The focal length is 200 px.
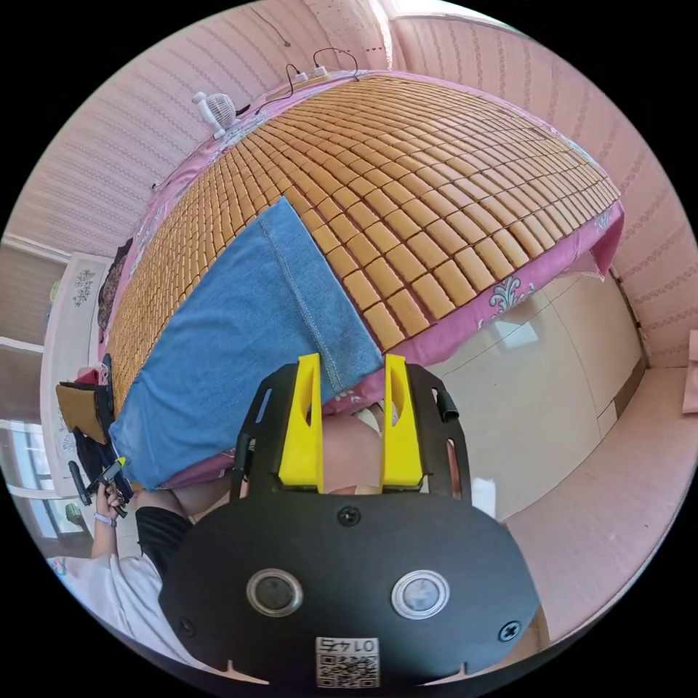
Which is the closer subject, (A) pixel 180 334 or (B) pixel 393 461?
(B) pixel 393 461

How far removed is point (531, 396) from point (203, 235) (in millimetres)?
1090

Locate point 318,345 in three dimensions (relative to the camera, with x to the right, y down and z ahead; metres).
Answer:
(-0.033, -0.011, 0.210)

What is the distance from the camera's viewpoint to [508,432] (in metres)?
0.570

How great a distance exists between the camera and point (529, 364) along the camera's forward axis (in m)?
0.569

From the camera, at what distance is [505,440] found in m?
0.570

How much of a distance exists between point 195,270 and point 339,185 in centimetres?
31.2

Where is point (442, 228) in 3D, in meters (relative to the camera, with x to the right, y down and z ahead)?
(0.096, -0.131, 0.174)

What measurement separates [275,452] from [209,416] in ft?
0.918

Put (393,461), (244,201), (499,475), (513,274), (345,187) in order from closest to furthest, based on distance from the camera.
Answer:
1. (393,461)
2. (513,274)
3. (345,187)
4. (244,201)
5. (499,475)

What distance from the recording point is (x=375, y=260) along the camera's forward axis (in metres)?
0.197

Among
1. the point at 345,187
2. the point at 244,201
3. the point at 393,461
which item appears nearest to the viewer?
the point at 393,461

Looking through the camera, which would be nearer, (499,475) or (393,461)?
(393,461)

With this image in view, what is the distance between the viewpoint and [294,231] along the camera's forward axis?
22.8 cm

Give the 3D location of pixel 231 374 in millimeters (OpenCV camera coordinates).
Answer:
(-161, 25, 248)

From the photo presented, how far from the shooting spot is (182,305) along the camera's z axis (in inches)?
12.00

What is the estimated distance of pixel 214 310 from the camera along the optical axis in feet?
0.875

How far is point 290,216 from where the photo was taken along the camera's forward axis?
23.3 centimetres

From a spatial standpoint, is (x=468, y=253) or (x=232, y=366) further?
(x=232, y=366)

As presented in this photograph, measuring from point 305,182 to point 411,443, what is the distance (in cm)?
36.6

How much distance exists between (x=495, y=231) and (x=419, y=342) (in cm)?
14.7

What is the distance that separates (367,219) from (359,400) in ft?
0.711

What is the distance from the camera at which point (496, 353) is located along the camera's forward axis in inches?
24.23
